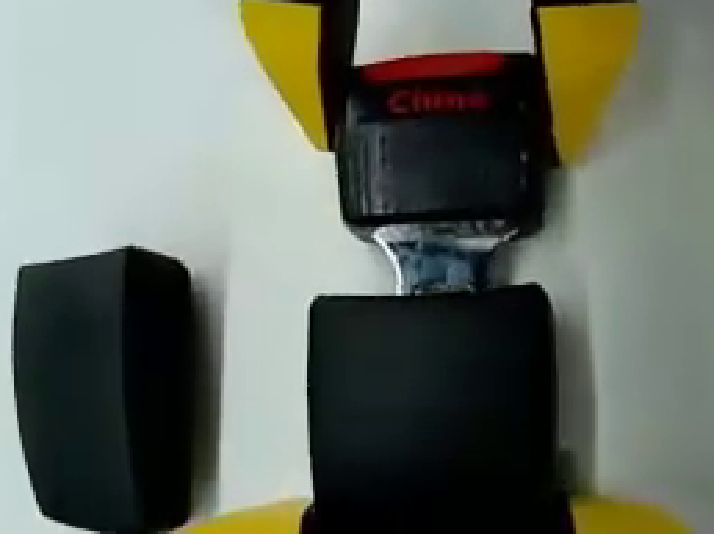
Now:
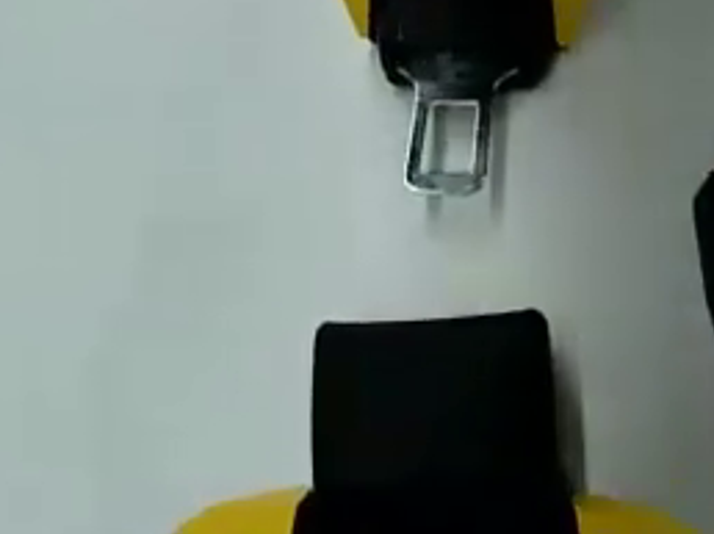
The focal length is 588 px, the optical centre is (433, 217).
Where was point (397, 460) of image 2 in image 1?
[51, 332]
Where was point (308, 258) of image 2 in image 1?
[77, 187]
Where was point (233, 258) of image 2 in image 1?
[36, 192]
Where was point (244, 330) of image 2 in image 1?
[35, 247]
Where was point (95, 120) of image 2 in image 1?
out of view
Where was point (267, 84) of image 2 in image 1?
[77, 48]
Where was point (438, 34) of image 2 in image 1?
moved
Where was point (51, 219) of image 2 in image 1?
out of view
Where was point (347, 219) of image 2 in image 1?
[104, 154]
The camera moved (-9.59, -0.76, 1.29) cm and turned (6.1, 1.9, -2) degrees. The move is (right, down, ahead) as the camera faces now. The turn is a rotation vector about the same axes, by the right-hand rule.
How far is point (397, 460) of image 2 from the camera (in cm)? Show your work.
In image 1: (51, 332)
Lens distortion: too large to triangulate
Depth by eye ≈ 10.5 cm
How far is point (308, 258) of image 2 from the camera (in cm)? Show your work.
In image 1: (77, 187)
Lens distortion: too large to triangulate
Depth by eye ≈ 16.3 cm
